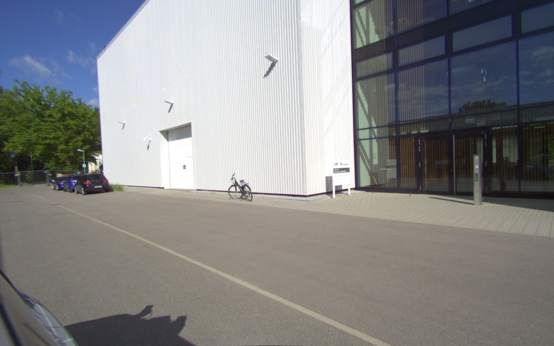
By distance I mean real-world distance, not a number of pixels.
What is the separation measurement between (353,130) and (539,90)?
6854mm

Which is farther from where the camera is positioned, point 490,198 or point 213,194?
point 213,194

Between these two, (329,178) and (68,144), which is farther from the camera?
(68,144)

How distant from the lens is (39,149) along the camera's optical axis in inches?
1643

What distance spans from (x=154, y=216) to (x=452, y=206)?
9.65 meters

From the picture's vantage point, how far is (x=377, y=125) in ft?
53.2

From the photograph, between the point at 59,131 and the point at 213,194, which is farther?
the point at 59,131

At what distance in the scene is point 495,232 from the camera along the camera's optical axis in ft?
18.3

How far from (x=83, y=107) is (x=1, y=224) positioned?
47003 mm

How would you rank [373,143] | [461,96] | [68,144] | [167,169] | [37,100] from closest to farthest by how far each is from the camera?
[461,96]
[373,143]
[167,169]
[37,100]
[68,144]

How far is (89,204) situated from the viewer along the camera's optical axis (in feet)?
51.1

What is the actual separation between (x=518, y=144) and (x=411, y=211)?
5283mm

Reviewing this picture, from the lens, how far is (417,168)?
40.5 feet

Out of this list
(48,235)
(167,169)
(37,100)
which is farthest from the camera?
(37,100)

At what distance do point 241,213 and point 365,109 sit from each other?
335 inches

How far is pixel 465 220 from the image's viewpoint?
6654 mm

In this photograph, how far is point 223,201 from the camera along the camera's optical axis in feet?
41.4

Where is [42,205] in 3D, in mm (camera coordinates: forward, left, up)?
(15854, 12682, -1809)

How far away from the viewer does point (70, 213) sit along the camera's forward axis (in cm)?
1234

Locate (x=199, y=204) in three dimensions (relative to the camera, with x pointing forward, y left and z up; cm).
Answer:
(1227, 311, -136)

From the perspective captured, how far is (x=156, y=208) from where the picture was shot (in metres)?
12.0

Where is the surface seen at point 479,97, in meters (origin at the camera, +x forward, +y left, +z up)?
(10.58, -7.61, 2.67)

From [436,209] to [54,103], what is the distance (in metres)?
53.3
